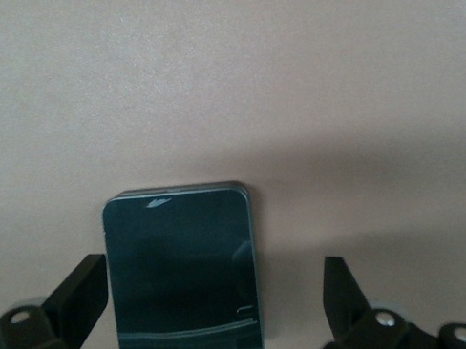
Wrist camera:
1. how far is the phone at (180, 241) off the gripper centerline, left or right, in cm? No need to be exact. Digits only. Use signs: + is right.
-2
